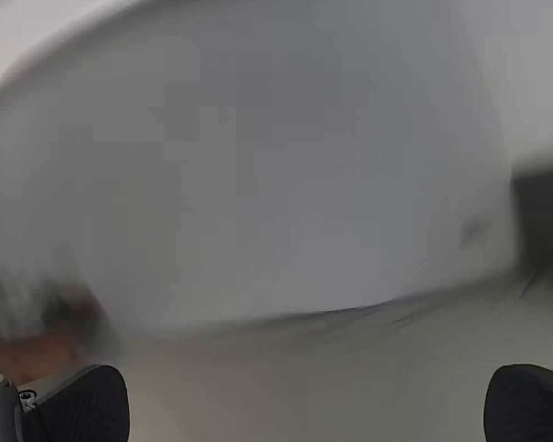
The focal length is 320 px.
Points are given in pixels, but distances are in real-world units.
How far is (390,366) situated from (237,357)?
1.666 feet

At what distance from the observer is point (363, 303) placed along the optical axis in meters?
1.382

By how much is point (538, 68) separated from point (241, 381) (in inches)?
65.44

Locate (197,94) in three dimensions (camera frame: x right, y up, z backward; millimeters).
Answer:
(-404, 626, -1462)

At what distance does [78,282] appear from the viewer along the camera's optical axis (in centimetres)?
151.5

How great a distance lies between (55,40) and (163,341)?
1944 millimetres

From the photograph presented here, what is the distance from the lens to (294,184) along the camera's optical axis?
4.728 ft

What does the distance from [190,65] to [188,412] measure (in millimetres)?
1502

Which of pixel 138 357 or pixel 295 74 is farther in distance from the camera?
pixel 295 74

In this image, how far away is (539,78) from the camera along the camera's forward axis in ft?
3.092

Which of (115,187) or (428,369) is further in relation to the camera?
(115,187)

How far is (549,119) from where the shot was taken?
953 millimetres

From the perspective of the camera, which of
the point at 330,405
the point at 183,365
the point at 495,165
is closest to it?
the point at 330,405

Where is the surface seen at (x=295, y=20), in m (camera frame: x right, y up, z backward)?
(0.080, 1.035, -1.413)

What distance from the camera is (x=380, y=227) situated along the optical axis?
4.655 ft

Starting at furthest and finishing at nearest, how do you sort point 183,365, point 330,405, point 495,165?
point 495,165
point 183,365
point 330,405

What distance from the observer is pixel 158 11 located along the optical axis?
1.466 meters

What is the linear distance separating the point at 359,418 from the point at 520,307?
79.1 centimetres

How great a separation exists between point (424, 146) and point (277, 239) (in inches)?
33.27

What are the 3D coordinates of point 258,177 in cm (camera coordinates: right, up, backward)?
(-8.4, 20.2, -145.2)

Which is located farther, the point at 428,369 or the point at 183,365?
the point at 183,365

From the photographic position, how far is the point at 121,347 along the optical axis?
1173 mm

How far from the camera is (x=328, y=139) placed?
142.3 centimetres
